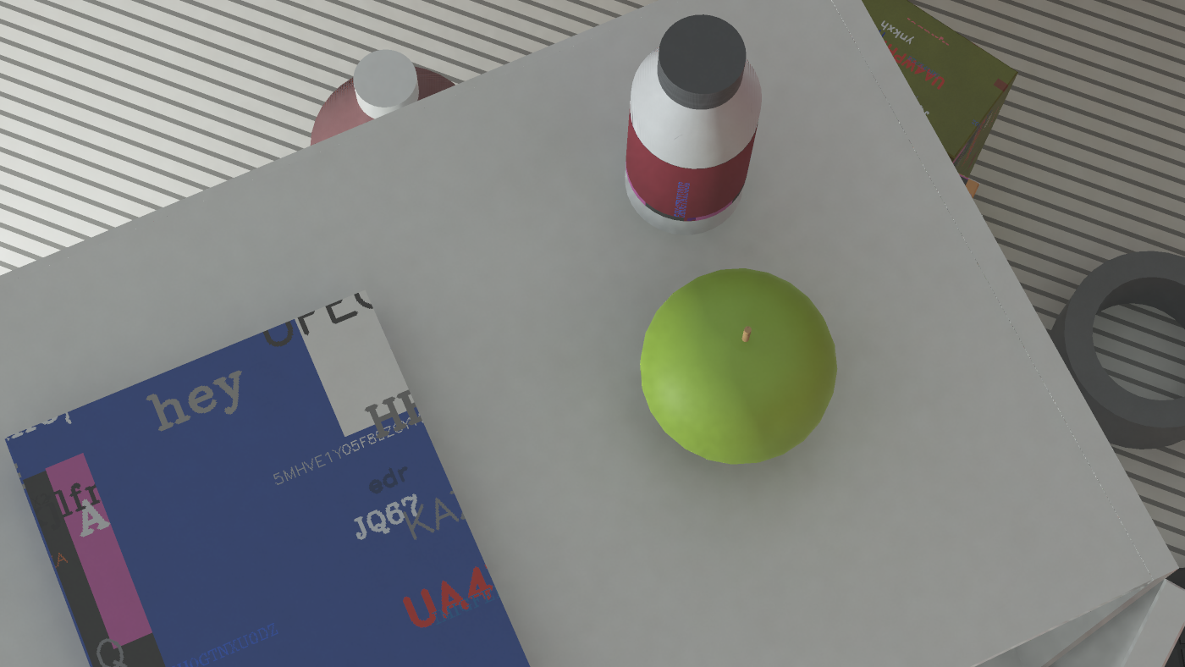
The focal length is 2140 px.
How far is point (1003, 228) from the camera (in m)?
1.325
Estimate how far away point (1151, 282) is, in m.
1.274
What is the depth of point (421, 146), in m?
0.843
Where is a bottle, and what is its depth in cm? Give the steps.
Location: (691, 127)
Opposite edges: (629, 116), (755, 132)
Span in the image = √((755 − 629)² + (132 − 116)²) = 127 px
Physical span ≈ 4.5 cm
Distance = focal length × physical span / span in the image = 2140 × 4.5 / 127 = 75.8 cm
